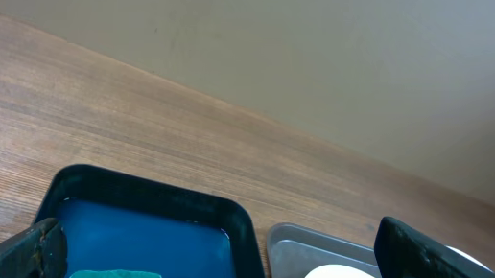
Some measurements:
The tray at <142, 224>: still ahead of the fingertips after they advance 0.12 m in the direction they face?
=> yes
Measure the sideways offset of the tray at <142, 224> from the jaws. Answer in a sentence.
=> Laterally, the tray at <142, 224> lies away from the gripper tips by 0.076 m to the left.
